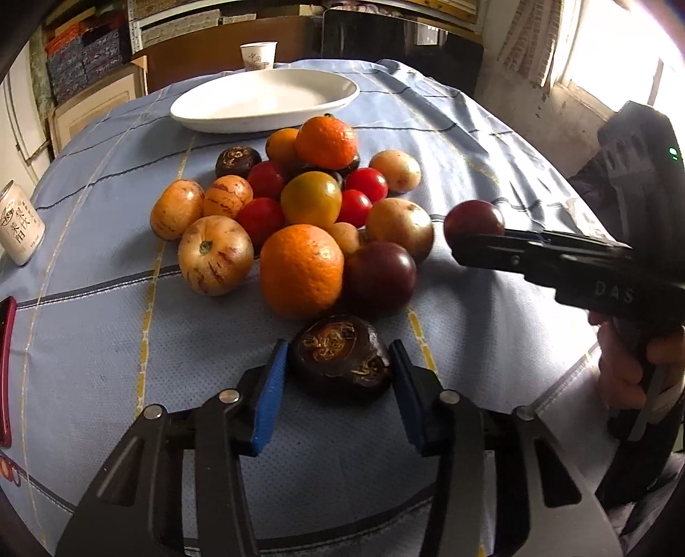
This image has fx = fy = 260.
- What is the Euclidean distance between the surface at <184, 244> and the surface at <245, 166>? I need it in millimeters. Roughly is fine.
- 93 mm.
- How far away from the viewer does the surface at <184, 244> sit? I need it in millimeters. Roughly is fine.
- 130 mm.
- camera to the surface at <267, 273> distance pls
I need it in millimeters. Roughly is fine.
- 117 mm.
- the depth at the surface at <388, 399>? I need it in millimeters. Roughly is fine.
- 115 mm.
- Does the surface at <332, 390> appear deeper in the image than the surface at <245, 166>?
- No.
